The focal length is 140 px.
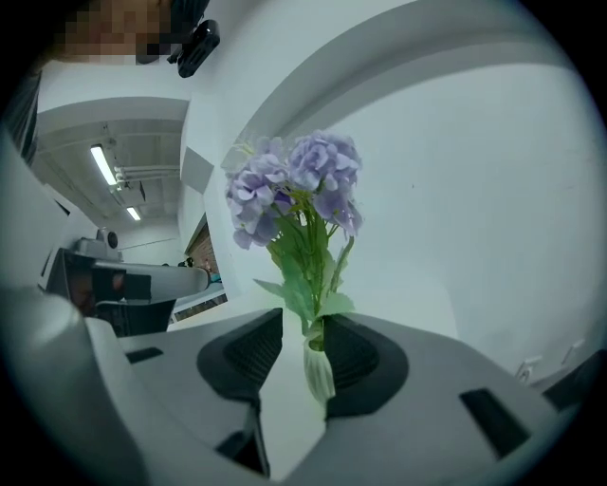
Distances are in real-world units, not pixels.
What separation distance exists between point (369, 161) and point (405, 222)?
8.02 inches

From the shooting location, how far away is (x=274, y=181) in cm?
10.2

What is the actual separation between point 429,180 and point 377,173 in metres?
0.14

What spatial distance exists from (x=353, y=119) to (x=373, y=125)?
7.0 cm

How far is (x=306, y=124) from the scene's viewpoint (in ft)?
1.48

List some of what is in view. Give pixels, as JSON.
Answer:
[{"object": "purple flowers", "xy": [290, 185]}, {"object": "small white ribbed vase", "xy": [318, 370]}]

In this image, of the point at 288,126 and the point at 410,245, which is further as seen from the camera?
the point at 288,126

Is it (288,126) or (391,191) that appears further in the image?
(288,126)

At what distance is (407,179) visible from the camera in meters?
0.32

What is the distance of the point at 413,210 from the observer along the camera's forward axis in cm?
32.5

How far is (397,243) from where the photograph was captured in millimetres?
366

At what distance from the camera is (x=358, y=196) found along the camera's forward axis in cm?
42.0

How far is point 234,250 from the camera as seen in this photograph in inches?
27.10

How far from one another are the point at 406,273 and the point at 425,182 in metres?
0.26

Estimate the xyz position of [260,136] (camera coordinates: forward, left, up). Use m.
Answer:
(0.528, 0.192, 0.461)

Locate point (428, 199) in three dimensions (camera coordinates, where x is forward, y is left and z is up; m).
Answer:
(0.297, -0.322, 0.109)

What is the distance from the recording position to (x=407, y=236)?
0.35 meters
